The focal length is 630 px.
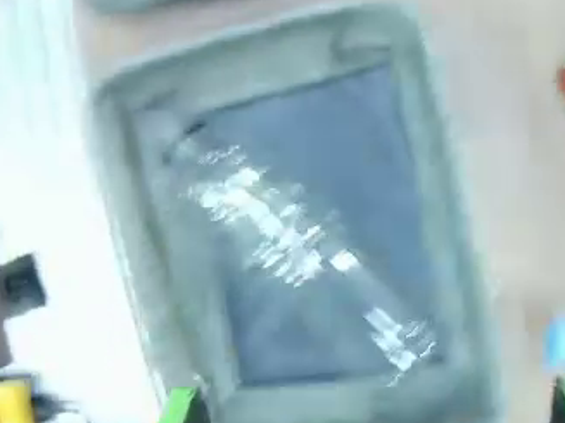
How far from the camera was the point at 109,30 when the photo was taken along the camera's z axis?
1.562ft

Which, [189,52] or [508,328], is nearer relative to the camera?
[189,52]

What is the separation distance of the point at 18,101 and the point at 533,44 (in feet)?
1.713

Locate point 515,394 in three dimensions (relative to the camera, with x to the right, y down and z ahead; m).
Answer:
(0.179, 0.143, 0.447)

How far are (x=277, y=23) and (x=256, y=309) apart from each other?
0.208 metres

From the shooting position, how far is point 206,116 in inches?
18.02

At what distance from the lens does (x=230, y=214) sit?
1.518ft

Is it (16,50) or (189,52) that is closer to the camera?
(189,52)

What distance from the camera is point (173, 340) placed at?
0.417 m

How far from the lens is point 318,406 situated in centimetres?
43.9

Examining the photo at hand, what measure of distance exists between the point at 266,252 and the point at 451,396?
0.554 feet

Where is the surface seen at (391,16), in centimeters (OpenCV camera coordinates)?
(6.5, -12.0, 36.8)

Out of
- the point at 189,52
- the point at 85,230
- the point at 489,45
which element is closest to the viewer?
the point at 189,52

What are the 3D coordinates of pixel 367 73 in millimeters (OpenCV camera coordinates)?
(60, -101, 446)

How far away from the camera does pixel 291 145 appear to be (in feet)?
1.494

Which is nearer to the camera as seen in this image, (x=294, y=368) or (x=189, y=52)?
(x=189, y=52)

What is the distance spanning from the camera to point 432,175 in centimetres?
41.5

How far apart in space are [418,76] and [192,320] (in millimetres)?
236

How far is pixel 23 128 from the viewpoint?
643 mm

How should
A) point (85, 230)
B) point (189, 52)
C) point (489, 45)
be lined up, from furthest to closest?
point (85, 230), point (489, 45), point (189, 52)

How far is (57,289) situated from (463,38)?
1.569ft

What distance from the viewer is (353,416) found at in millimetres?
427

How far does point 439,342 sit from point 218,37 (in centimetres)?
26.3
